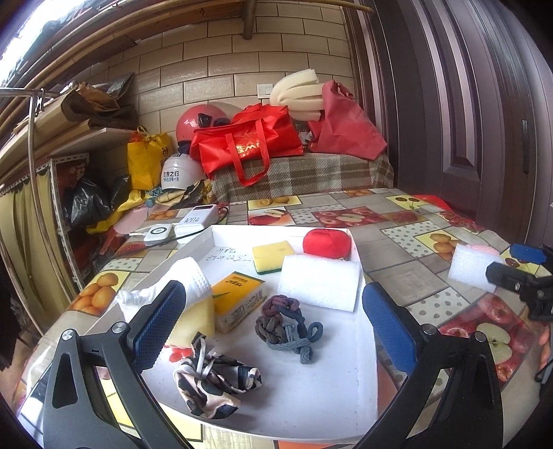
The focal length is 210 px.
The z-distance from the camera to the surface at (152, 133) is 934 mm.
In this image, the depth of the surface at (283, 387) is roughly 135 mm.
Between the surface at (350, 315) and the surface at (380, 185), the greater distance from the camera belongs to the surface at (380, 185).
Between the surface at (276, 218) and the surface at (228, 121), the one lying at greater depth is the surface at (228, 121).
